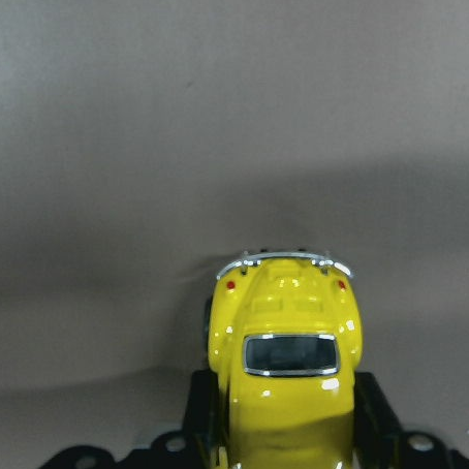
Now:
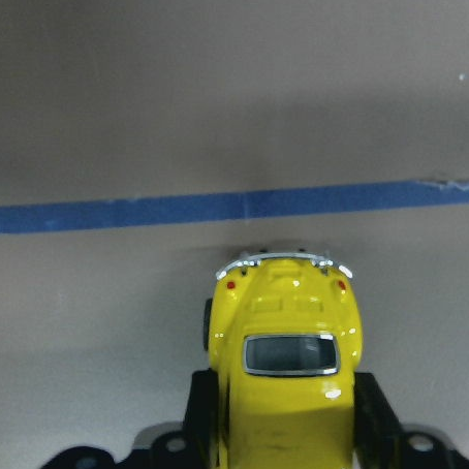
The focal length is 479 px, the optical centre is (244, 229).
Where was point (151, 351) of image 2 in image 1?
out of view
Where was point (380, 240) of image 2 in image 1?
out of view
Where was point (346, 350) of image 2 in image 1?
moved
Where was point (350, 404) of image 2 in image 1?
moved
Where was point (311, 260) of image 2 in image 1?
moved
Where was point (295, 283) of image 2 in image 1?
moved
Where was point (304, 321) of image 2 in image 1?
moved
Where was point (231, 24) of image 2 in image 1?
hidden
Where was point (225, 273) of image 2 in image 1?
moved
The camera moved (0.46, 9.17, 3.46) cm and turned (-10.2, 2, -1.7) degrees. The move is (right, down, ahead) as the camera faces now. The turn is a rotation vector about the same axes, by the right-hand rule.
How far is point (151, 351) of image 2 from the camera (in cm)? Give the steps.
Match in image 1: out of view, so can't triangulate
Depth ≈ 19.2 cm
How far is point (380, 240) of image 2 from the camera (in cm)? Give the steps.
Match in image 1: out of view, so can't triangulate
Depth ≈ 18.0 cm
